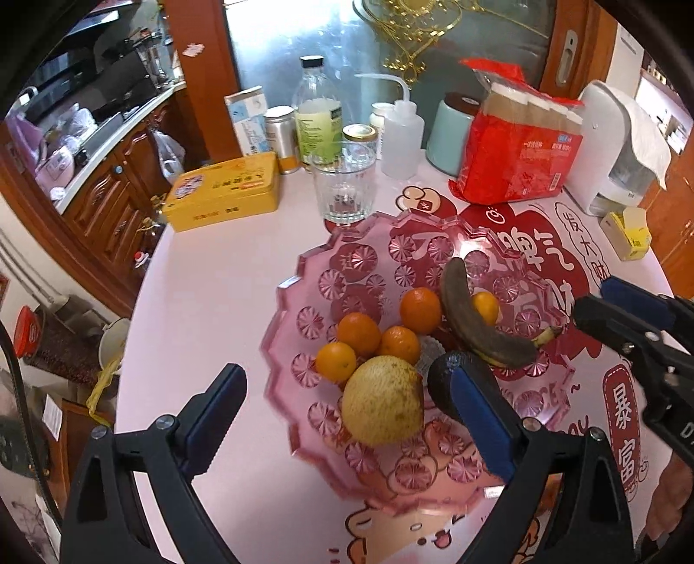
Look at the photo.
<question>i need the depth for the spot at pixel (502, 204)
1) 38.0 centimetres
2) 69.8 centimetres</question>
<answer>1</answer>
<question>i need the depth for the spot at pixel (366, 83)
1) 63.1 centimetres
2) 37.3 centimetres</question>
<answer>2</answer>
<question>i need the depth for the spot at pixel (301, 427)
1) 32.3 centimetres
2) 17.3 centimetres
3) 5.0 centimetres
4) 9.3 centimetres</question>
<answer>2</answer>
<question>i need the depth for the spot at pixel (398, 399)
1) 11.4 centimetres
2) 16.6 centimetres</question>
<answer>2</answer>
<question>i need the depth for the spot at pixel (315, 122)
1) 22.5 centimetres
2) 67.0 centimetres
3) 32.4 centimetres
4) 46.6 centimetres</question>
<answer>3</answer>
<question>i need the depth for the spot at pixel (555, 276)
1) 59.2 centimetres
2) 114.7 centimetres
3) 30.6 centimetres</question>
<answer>3</answer>
